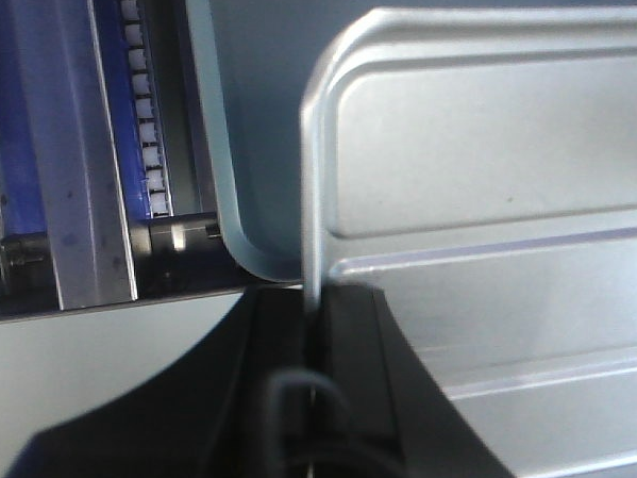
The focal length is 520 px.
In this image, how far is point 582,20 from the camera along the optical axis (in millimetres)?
128

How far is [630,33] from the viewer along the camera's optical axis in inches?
5.26

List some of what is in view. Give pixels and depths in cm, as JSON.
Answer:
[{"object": "grey tray", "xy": [253, 108], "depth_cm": 29.2}, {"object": "silver tray", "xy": [486, 171], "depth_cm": 13.8}]

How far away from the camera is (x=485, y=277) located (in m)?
0.153

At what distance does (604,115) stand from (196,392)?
128 mm

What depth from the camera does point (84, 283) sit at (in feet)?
0.951

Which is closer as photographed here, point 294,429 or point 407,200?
point 294,429

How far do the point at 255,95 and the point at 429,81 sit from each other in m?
0.182

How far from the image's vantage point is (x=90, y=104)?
0.905 ft

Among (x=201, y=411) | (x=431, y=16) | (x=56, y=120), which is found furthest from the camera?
(x=56, y=120)

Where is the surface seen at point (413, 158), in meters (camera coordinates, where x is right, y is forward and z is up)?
(0.024, 0.131, 0.020)

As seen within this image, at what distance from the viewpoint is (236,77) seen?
0.290 meters

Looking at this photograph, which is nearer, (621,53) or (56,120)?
(621,53)

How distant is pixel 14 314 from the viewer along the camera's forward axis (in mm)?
298

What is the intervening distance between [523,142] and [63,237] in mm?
241

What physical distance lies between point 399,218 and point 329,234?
20 mm

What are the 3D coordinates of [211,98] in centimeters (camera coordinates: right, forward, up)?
(-5.3, 25.3, 6.9)

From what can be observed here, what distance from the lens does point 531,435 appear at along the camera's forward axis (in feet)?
0.606
